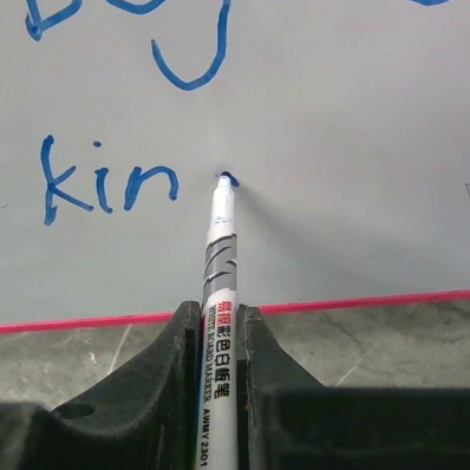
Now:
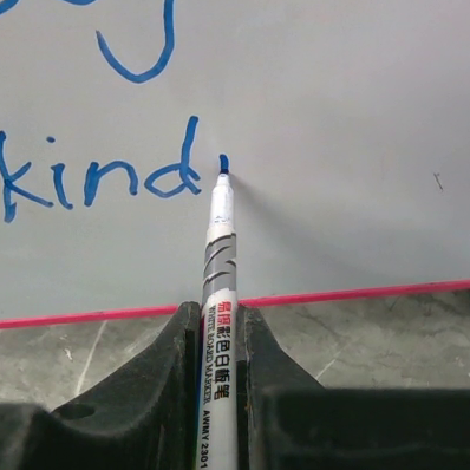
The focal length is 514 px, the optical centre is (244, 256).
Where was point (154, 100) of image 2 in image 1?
[201, 108]
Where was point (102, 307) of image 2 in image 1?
[131, 311]
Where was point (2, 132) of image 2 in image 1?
[51, 136]
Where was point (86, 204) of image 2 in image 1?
[126, 209]
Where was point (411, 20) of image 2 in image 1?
[454, 35]
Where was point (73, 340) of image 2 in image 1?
[98, 344]
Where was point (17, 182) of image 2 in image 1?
[60, 185]
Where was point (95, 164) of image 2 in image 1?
[137, 169]
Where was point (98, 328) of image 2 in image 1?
[123, 332]
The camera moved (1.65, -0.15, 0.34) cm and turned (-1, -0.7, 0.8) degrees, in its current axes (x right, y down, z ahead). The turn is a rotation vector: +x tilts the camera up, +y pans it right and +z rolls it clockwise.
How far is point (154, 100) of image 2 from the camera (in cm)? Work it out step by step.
In image 1: (201, 108)
Lens distortion: small
Without the rotation = (201, 108) rotated by (1, 0.7, -0.8) degrees = (205, 99)
Shift in x = 205 − 154 = 51 px
Pixels from centre = 205 − 244 = -39 px
Depth = (focal length × move right − pixels from centre × move ahead) / shift = (514 × 1.65 − (-39) × 0.34) / 51 = (848.1 − (-13.26)) / 51 = 861.36 / 51 = 16.9 cm
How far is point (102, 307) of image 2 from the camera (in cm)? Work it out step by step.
In image 1: (131, 311)
Lens distortion: small
Without the rotation = (131, 311) rotated by (1, 0.7, -0.8) degrees = (138, 303)
Shift in x = 138 − 102 = 36 px
Pixels from centre = 138 − 244 = -106 px
Depth = (focal length × move right − pixels from centre × move ahead) / shift = (514 × 1.65 − (-106) × 0.34) / 36 = (848.1 − (-36.04)) / 36 = 884.14 / 36 = 24.6 cm
